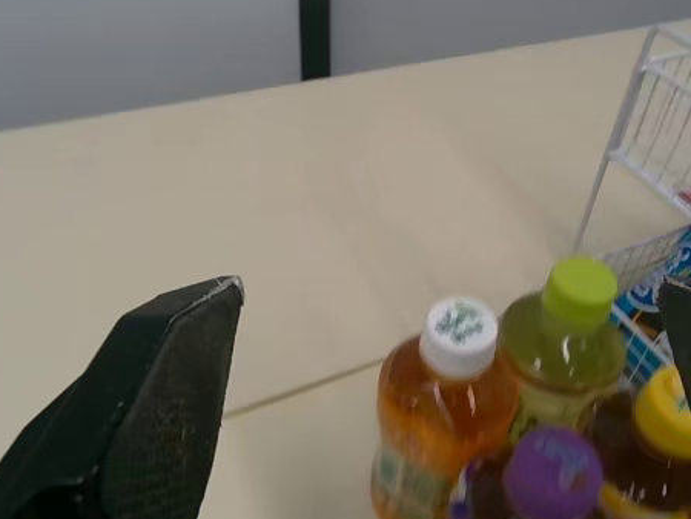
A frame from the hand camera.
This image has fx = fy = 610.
1. Which side of the white cap at pixel (459, 338), right or left, should a spoon go if it must sit between the white cap at pixel (459, 338) and the brown bottle at pixel (657, 492) in the picture?
right
2. Sweeping your eyes across the image from right to left, which do you reach first, the brown bottle at pixel (657, 492) or the white cap at pixel (459, 338)?
the brown bottle
3. Sweeping upward from the bottom border of the picture, would the brown bottle at pixel (657, 492) be reached before the orange bottle at pixel (449, 399)?
yes
4. To make the yellow cap at pixel (664, 419) bump the orange bottle at pixel (449, 399) by a sideways shove, should the shove go rightward or leftward, as the camera sees it?
leftward
